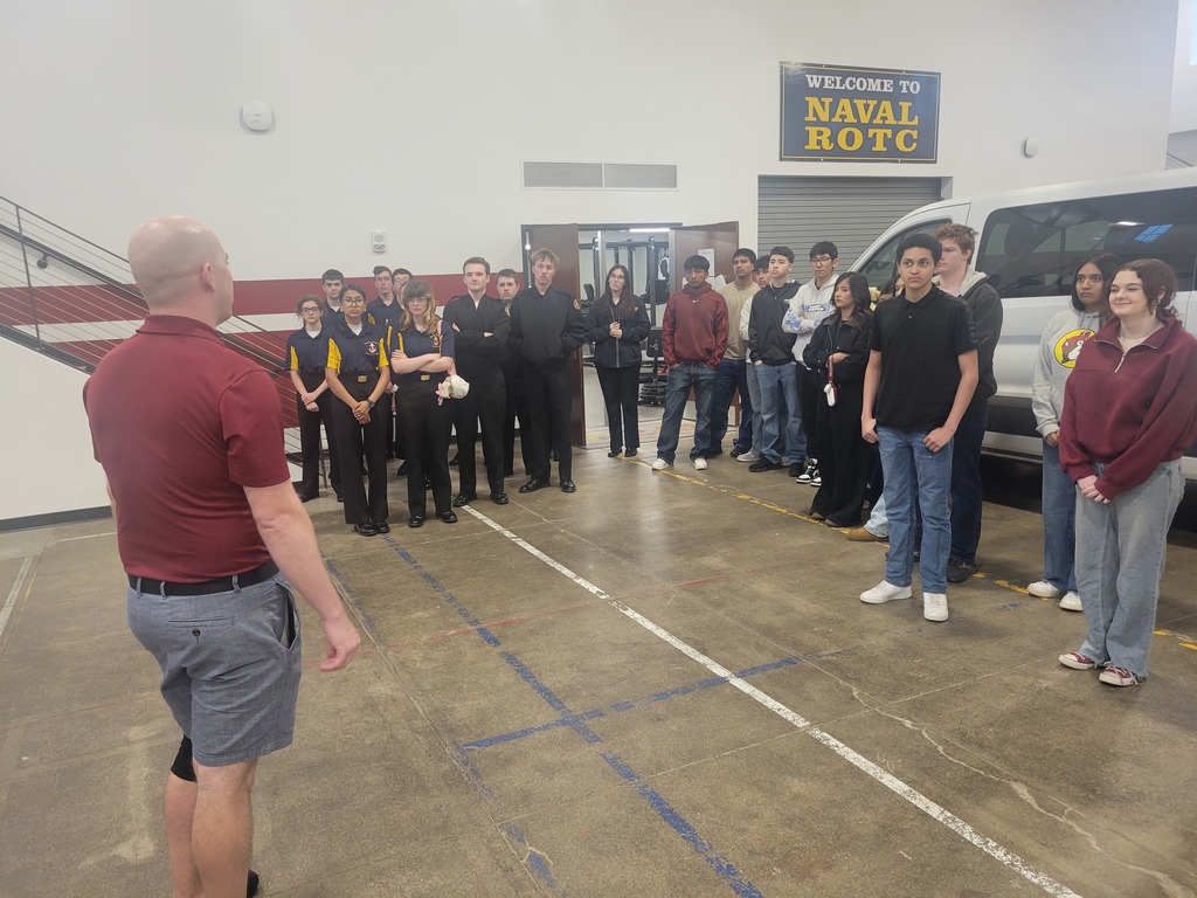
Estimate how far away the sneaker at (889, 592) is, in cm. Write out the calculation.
Edges: (859, 597), (911, 586)
Physical span across the view ≈ 26.4 cm
Apparent span = √((911 - 859)² + (597 - 586)²) = 53 px
Focal length ≈ 900 px
Depth = focal length × physical span / apparent span = 900 × 26.4 / 53 = 448.3 cm
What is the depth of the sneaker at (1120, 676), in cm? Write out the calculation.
Edges: (1101, 671), (1138, 684)
Physical span across the view ≈ 15.4 cm
Apparent span = √((1138 - 1101)² + (684 - 671)²) = 39 px
Depth = focal length × physical span / apparent span = 900 × 15.4 / 39 = 355.4 cm
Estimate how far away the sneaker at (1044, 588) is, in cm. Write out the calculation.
Edges: (1027, 593), (1061, 590)
Physical span across the view ≈ 16.2 cm
Apparent span = √((1061 - 1027)² + (593 - 590)²) = 34 px
Depth = focal length × physical span / apparent span = 900 × 16.2 / 34 = 428.8 cm
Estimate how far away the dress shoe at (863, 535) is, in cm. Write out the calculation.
Edges: (846, 534), (886, 535)
Physical span across the view ≈ 23.8 cm
Apparent span = √((886 - 846)² + (535 - 534)²) = 40 px
Depth = focal length × physical span / apparent span = 900 × 23.8 / 40 = 535.5 cm
